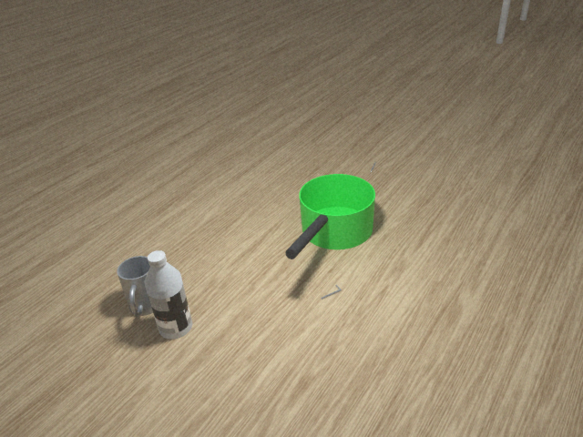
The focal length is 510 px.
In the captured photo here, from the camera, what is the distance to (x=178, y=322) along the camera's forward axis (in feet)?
3.079

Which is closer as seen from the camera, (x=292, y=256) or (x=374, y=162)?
(x=292, y=256)

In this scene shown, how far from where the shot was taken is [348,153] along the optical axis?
4.887ft

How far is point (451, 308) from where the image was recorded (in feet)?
3.213

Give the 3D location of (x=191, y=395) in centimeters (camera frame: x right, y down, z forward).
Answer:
(-16.6, 29.5, 85.5)

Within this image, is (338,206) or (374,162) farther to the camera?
(374,162)

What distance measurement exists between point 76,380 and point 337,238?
57.7 cm

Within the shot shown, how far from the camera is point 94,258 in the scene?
1165mm

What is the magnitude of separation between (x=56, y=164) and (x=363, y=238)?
96.9 cm

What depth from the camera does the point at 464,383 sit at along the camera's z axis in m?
0.843

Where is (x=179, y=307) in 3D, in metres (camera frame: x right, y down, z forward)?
(-0.201, 0.160, 0.924)

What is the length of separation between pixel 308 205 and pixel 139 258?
1.364 feet

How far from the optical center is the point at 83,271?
1129 mm

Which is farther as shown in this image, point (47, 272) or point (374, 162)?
point (374, 162)

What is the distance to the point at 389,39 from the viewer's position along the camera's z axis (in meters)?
2.315

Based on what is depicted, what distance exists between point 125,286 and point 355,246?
0.493 m

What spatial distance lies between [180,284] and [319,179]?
45.1 centimetres

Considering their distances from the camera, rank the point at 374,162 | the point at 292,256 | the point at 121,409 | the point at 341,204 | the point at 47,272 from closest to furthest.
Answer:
the point at 121,409 → the point at 292,256 → the point at 47,272 → the point at 341,204 → the point at 374,162

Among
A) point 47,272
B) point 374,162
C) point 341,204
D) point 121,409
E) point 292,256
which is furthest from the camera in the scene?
point 374,162

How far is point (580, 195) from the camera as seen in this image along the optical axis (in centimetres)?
125.4

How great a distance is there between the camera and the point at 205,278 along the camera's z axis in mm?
1089

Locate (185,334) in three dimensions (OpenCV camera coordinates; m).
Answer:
(-0.199, 0.218, 0.963)

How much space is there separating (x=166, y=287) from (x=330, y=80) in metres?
1.300
